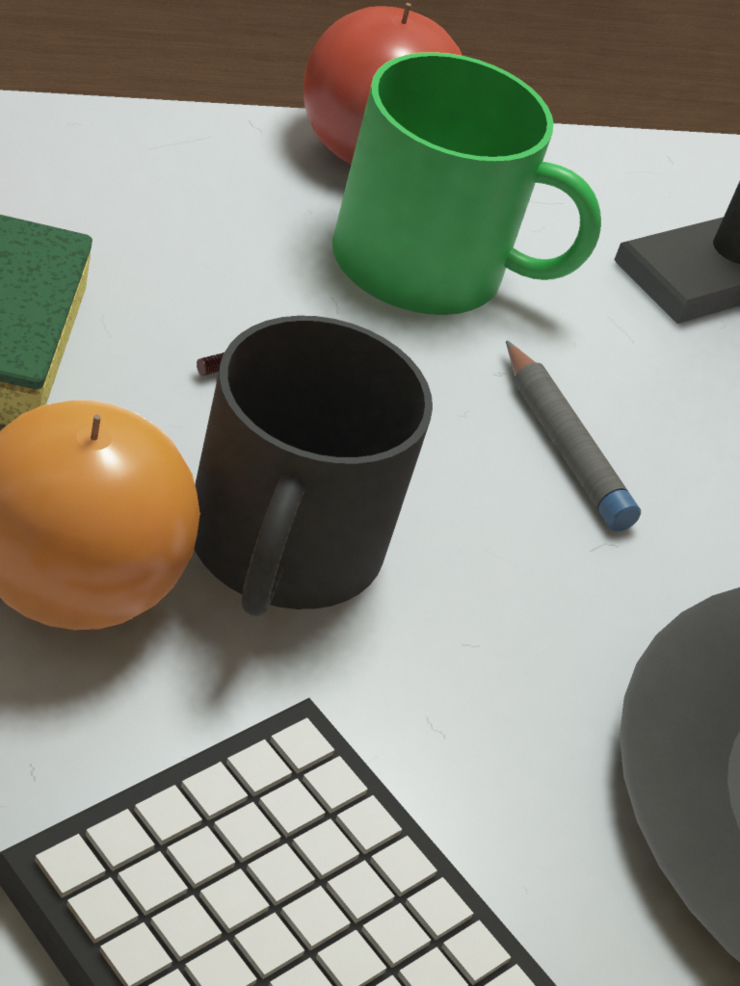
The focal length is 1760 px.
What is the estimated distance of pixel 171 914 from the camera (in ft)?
1.83

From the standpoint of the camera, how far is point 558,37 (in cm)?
251.0

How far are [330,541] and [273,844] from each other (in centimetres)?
12.2

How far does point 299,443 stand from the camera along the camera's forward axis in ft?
2.38

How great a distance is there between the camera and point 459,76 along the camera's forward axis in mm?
834

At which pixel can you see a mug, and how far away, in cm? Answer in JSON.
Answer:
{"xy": [445, 201], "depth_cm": 78.5}

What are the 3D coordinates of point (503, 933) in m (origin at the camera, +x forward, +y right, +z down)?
(0.584, 0.044, 0.146)

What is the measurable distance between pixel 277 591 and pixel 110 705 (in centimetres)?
8.2

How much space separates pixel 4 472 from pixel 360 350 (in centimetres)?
15.4

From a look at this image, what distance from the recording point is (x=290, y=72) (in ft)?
7.51

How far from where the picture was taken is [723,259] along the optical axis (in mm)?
890

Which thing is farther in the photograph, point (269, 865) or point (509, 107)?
point (509, 107)

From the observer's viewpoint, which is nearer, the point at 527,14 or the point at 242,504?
the point at 242,504

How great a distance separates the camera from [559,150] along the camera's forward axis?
0.96 metres

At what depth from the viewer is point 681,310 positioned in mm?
861

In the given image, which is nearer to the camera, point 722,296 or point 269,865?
point 269,865

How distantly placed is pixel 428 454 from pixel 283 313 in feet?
0.34

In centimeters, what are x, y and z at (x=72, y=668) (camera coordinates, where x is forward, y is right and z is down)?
(63.9, -10.8, 6.4)
